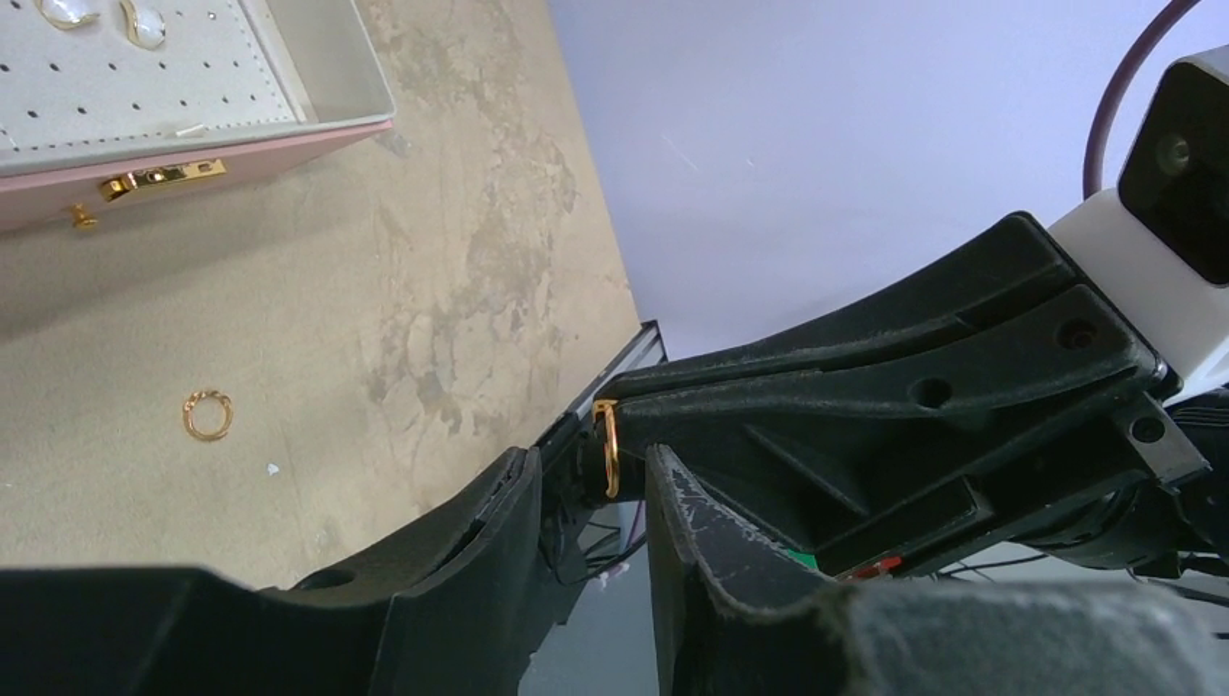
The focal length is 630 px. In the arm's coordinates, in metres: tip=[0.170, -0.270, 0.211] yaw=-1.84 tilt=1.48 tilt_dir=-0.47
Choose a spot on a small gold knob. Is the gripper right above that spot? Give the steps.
Small gold knob: at (83, 221)
Where the gripper would land: (98, 543)
Gap right in the image ~ -0.057 m
Gap up in the image ~ 0.097 m
Image right, in the arm's axes = (cos(yaw), sin(yaw)) = (cos(-1.84), sin(-1.84)) = (-0.266, -0.964)
Image up, in the arm's axes = (-sin(yaw), cos(yaw)) = (0.964, -0.266)
Move = gap right * image right + gap up * image up = -0.057 * (-0.266, -0.964) + 0.097 * (0.964, -0.266) = (0.109, 0.029) m
Goal = tip + move = (0.170, -0.270) + (0.109, 0.029) = (0.279, -0.241) m
Distance to move = sqrt(0.109**2 + 0.029**2) = 0.113 m
Lined up (within 0.02 m)? 0.113 >= 0.02, so no
